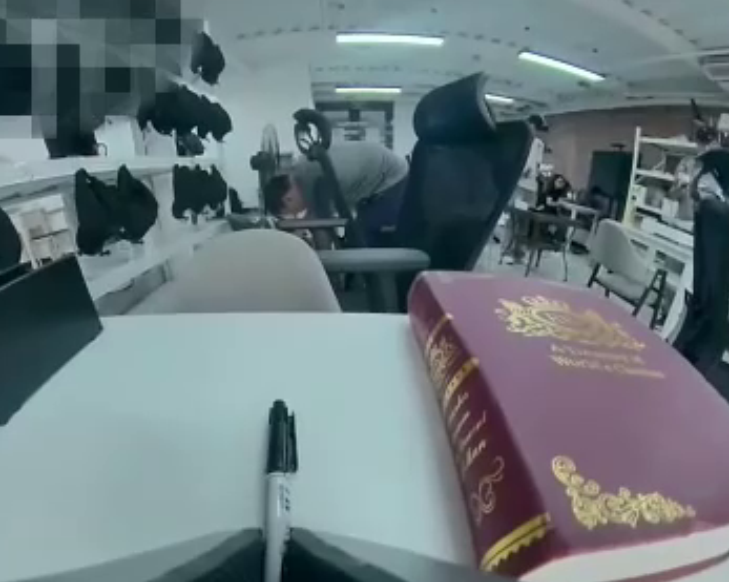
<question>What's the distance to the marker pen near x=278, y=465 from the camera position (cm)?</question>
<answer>Roughly 11 cm</answer>
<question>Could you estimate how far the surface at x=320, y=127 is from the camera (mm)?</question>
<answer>Roughly 1202 mm</answer>
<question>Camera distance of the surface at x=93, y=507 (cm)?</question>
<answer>Roughly 8 cm</answer>
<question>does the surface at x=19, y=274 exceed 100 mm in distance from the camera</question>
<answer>Yes</answer>
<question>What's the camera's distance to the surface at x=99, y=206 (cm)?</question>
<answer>Roughly 72 cm</answer>
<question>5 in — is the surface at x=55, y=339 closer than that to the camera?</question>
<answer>No</answer>
